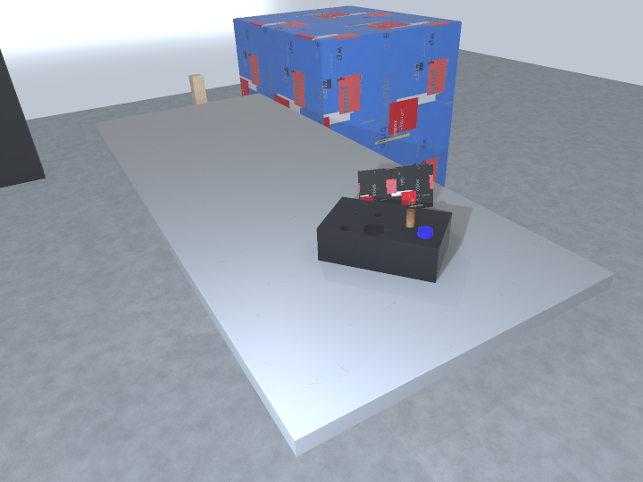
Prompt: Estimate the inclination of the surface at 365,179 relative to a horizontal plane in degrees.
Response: 77 degrees.

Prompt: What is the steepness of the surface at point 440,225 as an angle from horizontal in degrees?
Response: 0 degrees.

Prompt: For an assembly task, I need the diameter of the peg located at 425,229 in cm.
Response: 2.2 centimetres.

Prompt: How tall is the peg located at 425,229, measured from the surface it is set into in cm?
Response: 0.9 centimetres.

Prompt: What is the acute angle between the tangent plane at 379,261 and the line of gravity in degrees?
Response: 0 degrees.

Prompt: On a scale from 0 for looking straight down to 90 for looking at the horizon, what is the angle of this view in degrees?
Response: 59 degrees.

